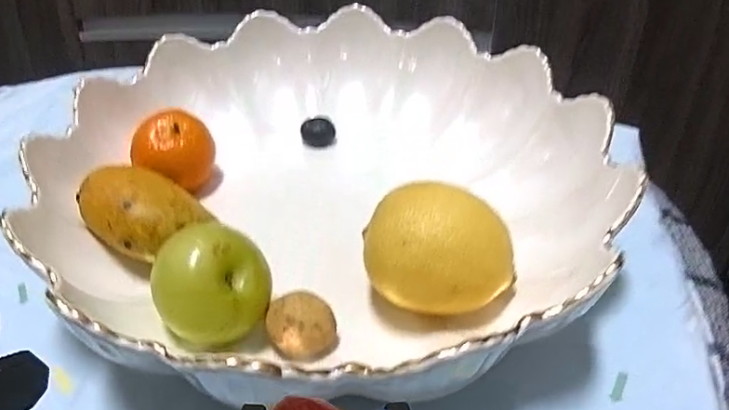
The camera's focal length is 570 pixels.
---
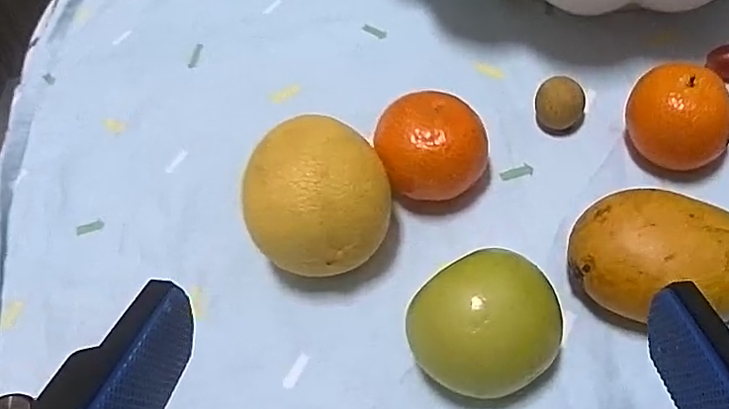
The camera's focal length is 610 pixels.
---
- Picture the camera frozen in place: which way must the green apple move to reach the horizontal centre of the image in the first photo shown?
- right
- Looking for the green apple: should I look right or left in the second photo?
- right
